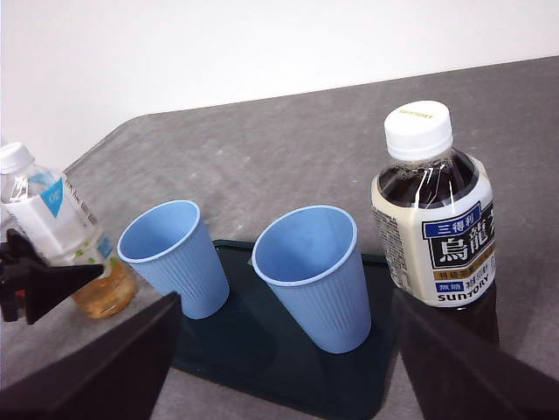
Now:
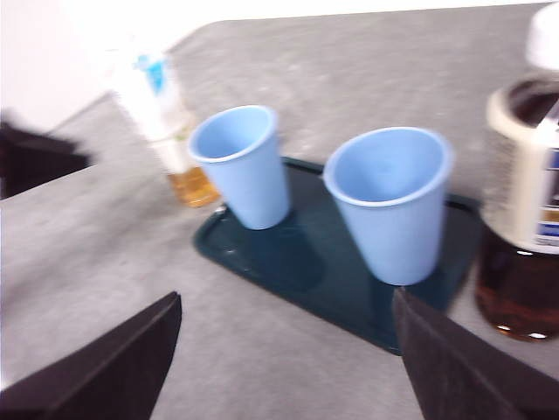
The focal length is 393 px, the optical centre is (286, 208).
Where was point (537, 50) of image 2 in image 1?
[391, 146]
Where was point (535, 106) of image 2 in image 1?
[404, 188]
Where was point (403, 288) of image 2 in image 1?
[345, 354]
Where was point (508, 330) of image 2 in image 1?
hidden
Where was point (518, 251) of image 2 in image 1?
[427, 307]
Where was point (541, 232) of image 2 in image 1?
[438, 289]
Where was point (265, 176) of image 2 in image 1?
[200, 266]
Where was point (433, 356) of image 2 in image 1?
on the gripper
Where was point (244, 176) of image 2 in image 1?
[178, 270]
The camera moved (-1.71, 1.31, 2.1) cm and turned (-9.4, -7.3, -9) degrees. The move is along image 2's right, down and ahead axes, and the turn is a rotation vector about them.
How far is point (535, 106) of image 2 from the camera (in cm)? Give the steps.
Match in image 1: (404, 188)
Lens distortion: small
Corrected for the turn = (404, 188) rotated by (9.4, 7.3, 9) degrees = (471, 144)
Shift in x = 471 − 535 = -64 px
Pixels from centre = 471 − 286 = 185 px
Depth = (focal length × move right − pixels from centre × move ahead) / shift = (393 × (-1.71) − 185 × 2.1) / (-64) = (-672.03 − 388.5) / (-64) = -1060.53 / (-64) = 16.6 cm
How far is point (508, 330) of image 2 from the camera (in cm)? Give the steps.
Match in image 1: hidden, so can't triangulate
Depth by eye ≈ 27.0 cm
